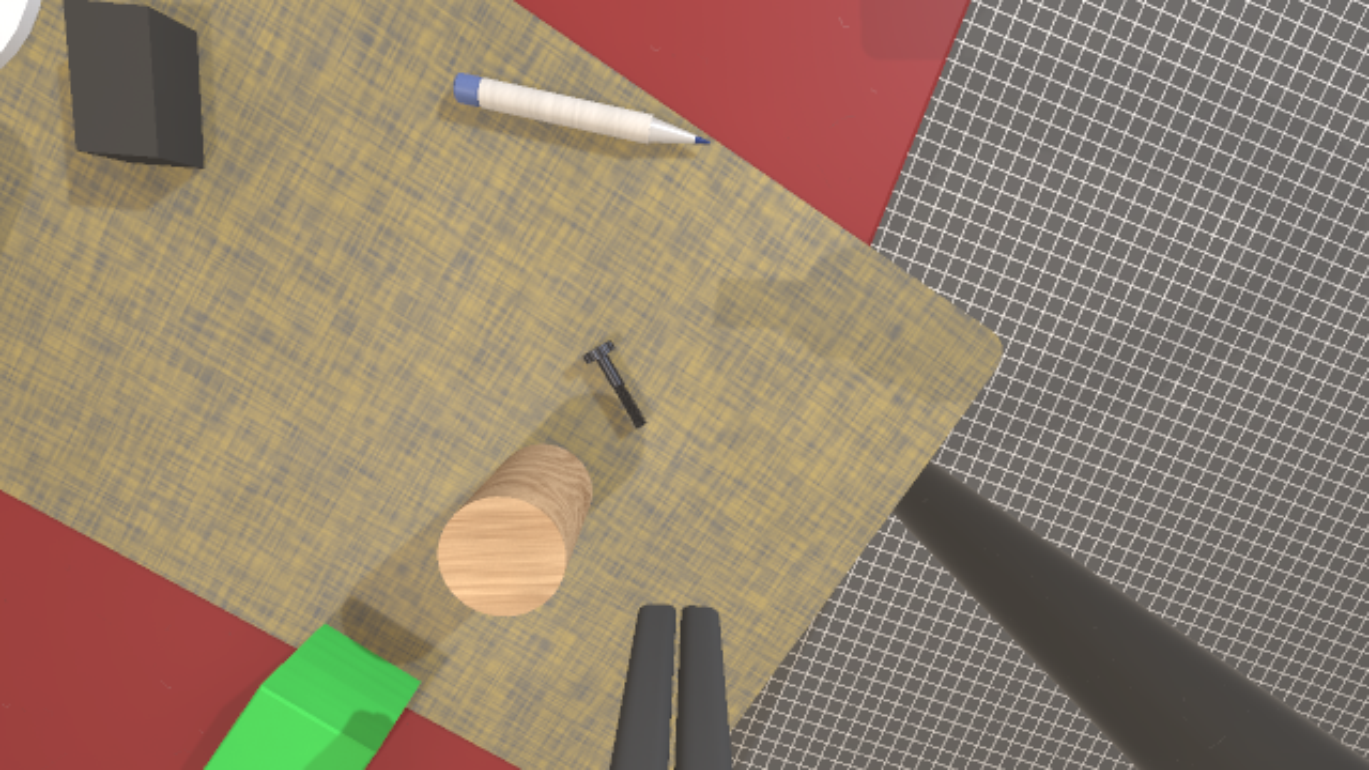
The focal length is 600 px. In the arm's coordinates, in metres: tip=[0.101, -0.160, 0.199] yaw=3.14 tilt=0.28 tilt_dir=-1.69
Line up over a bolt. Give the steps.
Bolt: pixel (614, 381)
Spot straight below the gripper: (675, 442)
Offset right in the image ≈ -0.023 m
Offset up in the image ≈ 0.024 m
Image right, in the arm's axes = (cos(yaw), sin(yaw)) = (cos(3.14), sin(3.14)) = (-1.000, 0.002)
Image up, in the arm's axes = (-sin(yaw), cos(yaw)) = (-0.002, -1.000)
Move = offset right * image right + offset up * image up = -0.023 * (-1.000, 0.002) + 0.024 * (-0.002, -1.000) = (0.023, -0.024) m
New position = tip + move = (0.101, -0.160) + (0.023, -0.024) = (0.124, -0.184) m
Distance to move = sqrt(0.023^2 + (-0.024)^2) = 0.033 m
Lined up to begin with (within 0.02 m)? 0.033 >= 0.02, so no
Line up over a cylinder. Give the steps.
Cylinder: pixel (516, 531)
Spot straight below the gripper: (675, 442)
Offset right in the image ≈ -0.046 m
Offset up in the image ≈ -0.014 m
Image right, in the arm's axes = (cos(yaw), sin(yaw)) = (cos(3.14), sin(3.14)) = (-1.000, 0.002)
Image up, in the arm's axes = (-sin(yaw), cos(yaw)) = (-0.002, -1.000)
Move = offset right * image right + offset up * image up = -0.046 * (-1.000, 0.002) + (-0.014) * (-0.002, -1.000) = (0.046, 0.014) m
New position = tip + move = (0.101, -0.160) + (0.046, 0.014) = (0.147, -0.146) m
Distance to move = sqrt(0.046^2 + 0.014^2) = 0.048 m
Lined up to begin with (within 0.02 m)? 0.048 >= 0.02, so no
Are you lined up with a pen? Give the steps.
Pen: pixel (567, 112)
Spot straight below the gripper: (675, 442)
Offset right in the image ≈ -0.041 m
Offset up in the image ≈ 0.116 m
Image right, in the arm's axes = (cos(yaw), sin(yaw)) = (cos(3.14), sin(3.14)) = (-1.000, 0.002)
Image up, in the arm's axes = (-sin(yaw), cos(yaw)) = (-0.002, -1.000)
Move = offset right * image right + offset up * image up = -0.041 * (-1.000, 0.002) + 0.116 * (-0.002, -1.000) = (0.041, -0.116) m
New position = tip + move = (0.101, -0.160) + (0.041, -0.116) = (0.142, -0.276) m
Distance to move = sqrt(0.041^2 + (-0.116)^2) = 0.123 m
Lined up (within 0.02 m)? 0.123 >= 0.02, so no
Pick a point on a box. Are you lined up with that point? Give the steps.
Box: pixel (319, 711)
Spot straight below the gripper: (675, 442)
Offset right in the image ≈ -0.120 m
Offset up in the image ≈ -0.092 m
Image right, in the arm's axes = (cos(yaw), sin(yaw)) = (cos(3.14), sin(3.14)) = (-1.000, 0.002)
Image up, in the arm's axes = (-sin(yaw), cos(yaw)) = (-0.002, -1.000)
Move = offset right * image right + offset up * image up = -0.120 * (-1.000, 0.002) + (-0.092) * (-0.002, -1.000) = (0.120, 0.092) m
New position = tip + move = (0.101, -0.160) + (0.120, 0.092) = (0.221, -0.068) m
Distance to move = sqrt(0.120^2 + 0.092^2) = 0.151 m
Lined up (within 0.02 m)? 0.151 >= 0.02, so no
